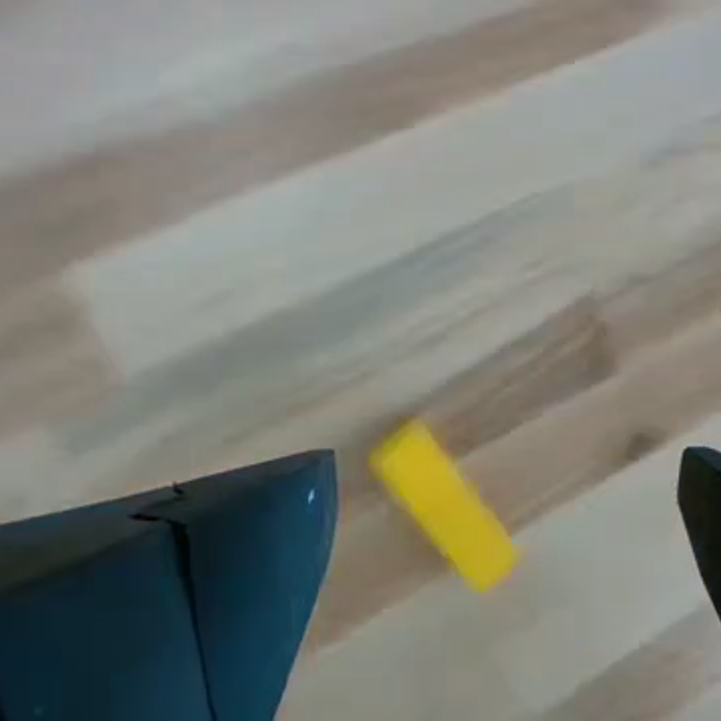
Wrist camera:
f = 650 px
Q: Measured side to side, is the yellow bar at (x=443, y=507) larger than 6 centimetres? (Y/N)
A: N
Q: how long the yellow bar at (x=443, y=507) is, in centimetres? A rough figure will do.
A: 8 centimetres
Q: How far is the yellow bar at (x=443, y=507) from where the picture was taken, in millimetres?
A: 262 millimetres
